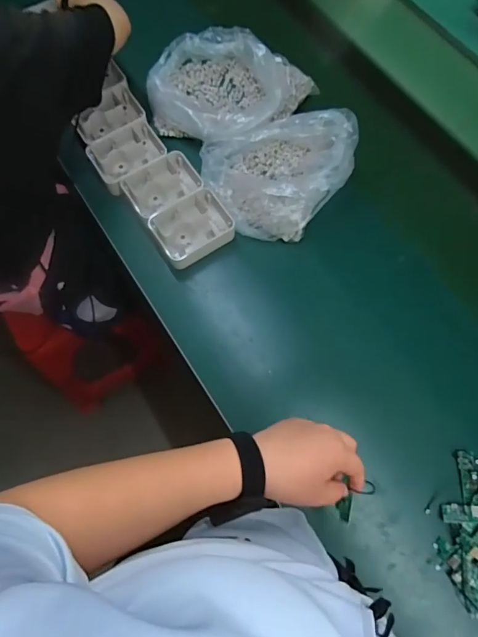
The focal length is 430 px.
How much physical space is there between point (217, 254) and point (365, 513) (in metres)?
0.47

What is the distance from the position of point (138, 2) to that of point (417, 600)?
1.16 metres

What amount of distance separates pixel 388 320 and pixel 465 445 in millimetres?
225

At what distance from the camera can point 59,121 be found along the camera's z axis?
69.0 centimetres

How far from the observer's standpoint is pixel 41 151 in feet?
2.28

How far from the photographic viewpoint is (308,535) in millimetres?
462

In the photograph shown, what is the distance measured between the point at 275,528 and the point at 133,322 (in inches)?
29.12

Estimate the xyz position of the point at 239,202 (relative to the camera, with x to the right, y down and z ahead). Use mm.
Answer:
(2, -203, 746)

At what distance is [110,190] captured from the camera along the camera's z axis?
76.3 cm

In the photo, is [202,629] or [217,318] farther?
[217,318]

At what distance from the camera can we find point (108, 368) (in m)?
1.22

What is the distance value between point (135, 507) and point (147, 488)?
19 mm

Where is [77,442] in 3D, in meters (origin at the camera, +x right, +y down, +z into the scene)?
(-0.552, 0.424, 1.460)

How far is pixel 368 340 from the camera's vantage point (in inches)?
28.61

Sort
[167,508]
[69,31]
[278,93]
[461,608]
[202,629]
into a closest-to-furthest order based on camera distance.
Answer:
[202,629]
[167,508]
[461,608]
[69,31]
[278,93]

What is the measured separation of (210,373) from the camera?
730 millimetres

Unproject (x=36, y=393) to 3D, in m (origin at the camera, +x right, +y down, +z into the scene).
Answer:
(-0.646, 0.241, 1.365)

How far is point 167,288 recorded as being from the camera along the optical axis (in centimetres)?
74.1

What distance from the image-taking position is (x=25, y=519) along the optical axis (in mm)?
307

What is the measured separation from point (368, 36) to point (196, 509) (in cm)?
109.6

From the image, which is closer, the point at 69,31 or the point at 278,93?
the point at 69,31

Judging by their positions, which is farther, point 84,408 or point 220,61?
point 84,408

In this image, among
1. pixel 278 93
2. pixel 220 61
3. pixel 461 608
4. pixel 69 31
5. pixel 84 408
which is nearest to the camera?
pixel 461 608
